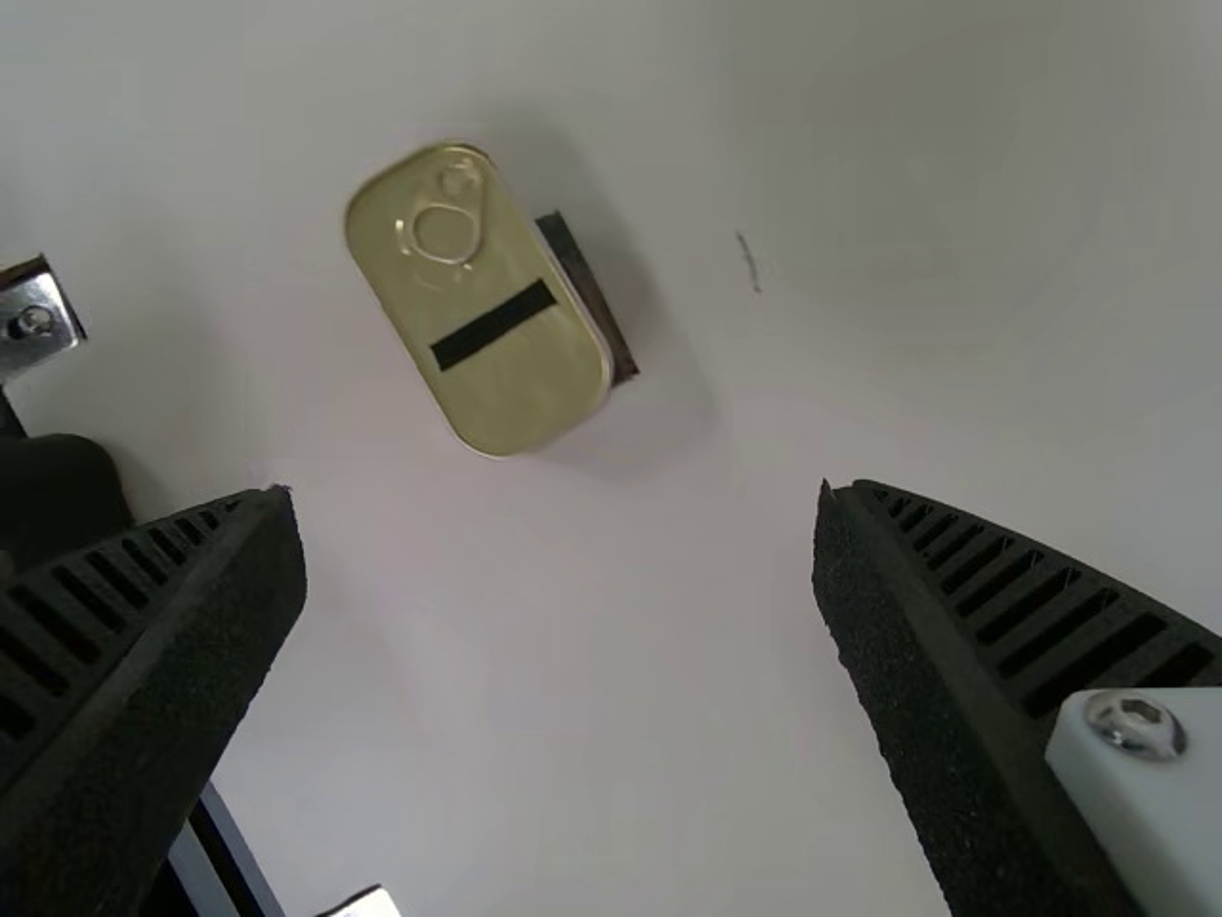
- Give me the longest visible dimension of the gold pull-tab tin. Roughly is fine. Reply in plain English.
- Taking its longest dimension, the gold pull-tab tin measures about 10 centimetres.
- What's the actual width across the gold pull-tab tin? Roughly is fine. Reply in plain English.
- The width of the gold pull-tab tin is 6 centimetres.
